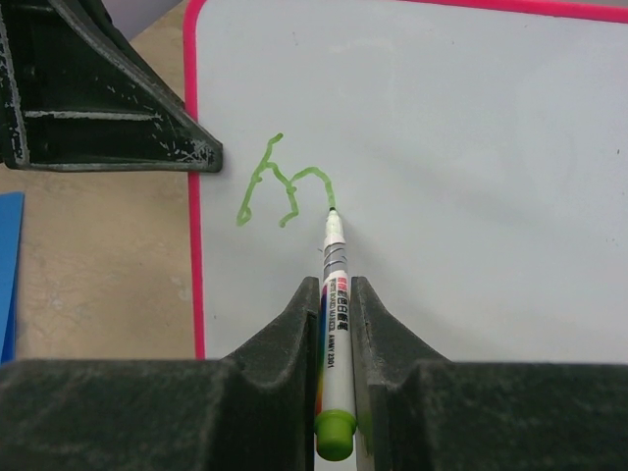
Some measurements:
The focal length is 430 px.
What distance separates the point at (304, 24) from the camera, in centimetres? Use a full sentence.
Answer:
Looking through the camera, the point at (304, 24) is about 19.1 cm away.
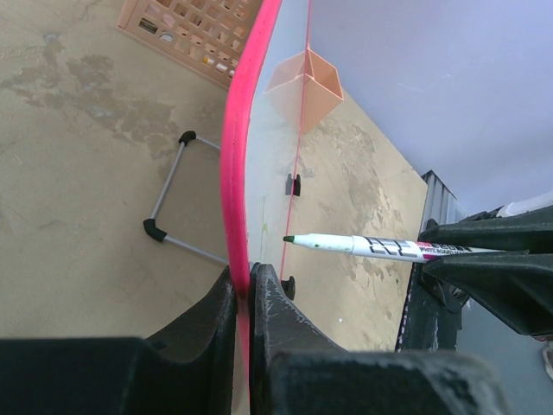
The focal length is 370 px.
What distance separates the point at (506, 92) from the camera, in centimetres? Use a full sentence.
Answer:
Looking through the camera, the point at (506, 92) is about 76.1 cm away.
